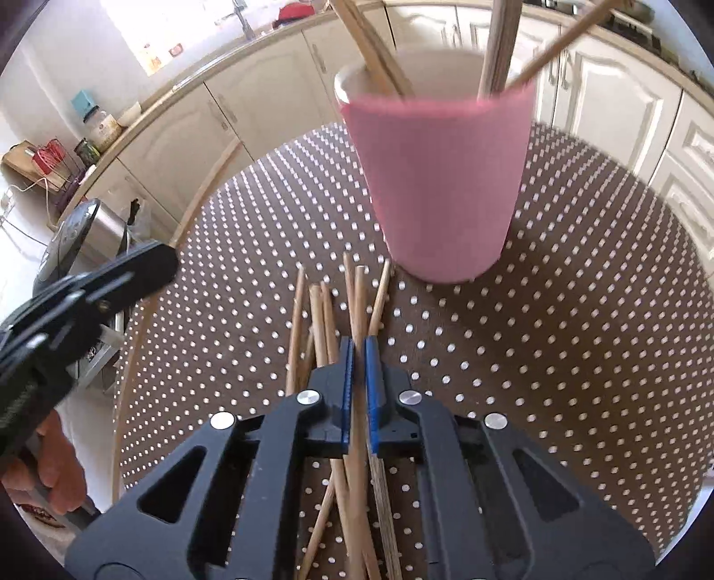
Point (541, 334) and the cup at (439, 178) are 9.5 cm apart.
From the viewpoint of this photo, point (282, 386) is 14.1 cm away.
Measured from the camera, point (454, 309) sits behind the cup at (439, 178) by 5.0 cm.
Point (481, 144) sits 7.3 cm from the camera.
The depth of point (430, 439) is 5.4 cm.
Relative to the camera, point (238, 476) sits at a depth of 5.0 cm.
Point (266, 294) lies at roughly 17.0 cm from the camera.
